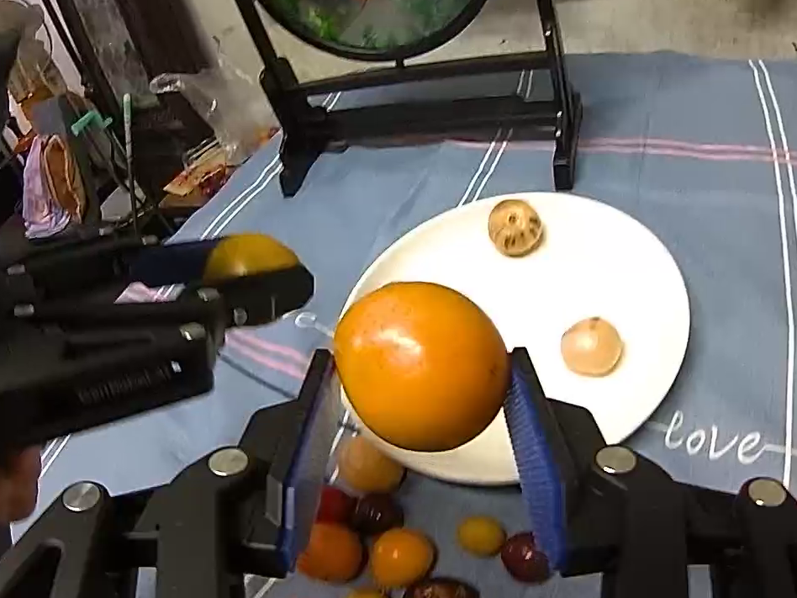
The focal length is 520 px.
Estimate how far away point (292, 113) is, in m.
0.631
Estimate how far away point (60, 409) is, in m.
0.096
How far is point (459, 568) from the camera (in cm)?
25.9
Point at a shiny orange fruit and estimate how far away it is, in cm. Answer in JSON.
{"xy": [422, 364], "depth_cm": 9.9}
